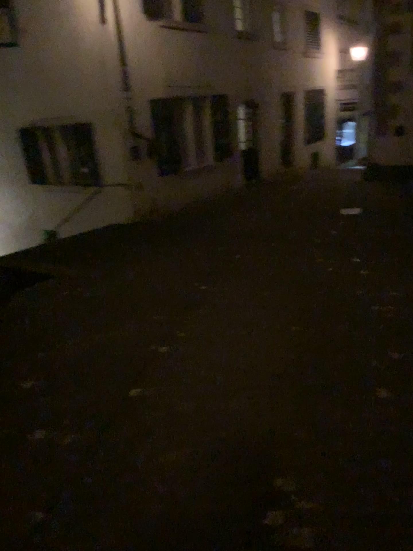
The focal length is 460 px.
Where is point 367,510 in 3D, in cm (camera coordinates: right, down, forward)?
(69, 103, 195)

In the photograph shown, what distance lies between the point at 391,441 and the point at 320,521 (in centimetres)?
67

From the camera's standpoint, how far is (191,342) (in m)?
4.09

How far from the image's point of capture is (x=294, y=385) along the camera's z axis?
3.10 meters

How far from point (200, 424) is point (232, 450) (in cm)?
35

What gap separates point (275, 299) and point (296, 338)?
43.0 inches

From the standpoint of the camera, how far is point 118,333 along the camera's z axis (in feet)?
14.5

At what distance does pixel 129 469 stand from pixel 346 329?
2.26 m

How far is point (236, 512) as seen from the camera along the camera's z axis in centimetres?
202

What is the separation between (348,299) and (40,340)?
3.05 m

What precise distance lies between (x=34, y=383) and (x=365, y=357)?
249 cm

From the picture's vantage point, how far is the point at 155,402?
309 centimetres

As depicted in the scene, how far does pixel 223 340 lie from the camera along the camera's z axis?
4.05m

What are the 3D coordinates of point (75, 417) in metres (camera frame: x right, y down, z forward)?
(-0.85, 0.97, 2.97)

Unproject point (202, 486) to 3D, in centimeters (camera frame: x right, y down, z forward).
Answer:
(-2, 105, 221)

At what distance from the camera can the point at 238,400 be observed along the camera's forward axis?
118 inches

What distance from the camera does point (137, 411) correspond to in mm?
3004

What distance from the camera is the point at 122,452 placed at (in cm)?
257
